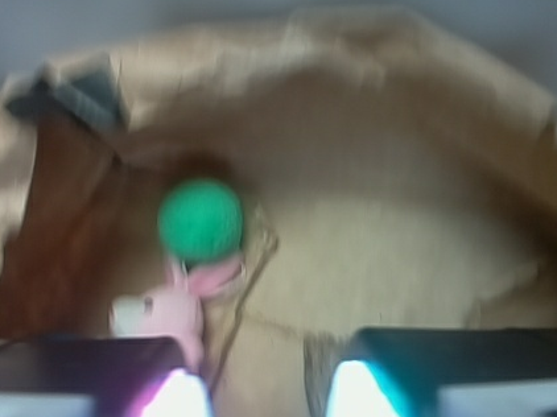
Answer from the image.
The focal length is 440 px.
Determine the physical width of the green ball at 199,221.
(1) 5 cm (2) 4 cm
2
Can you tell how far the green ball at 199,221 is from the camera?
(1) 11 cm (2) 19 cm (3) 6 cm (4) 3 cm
2
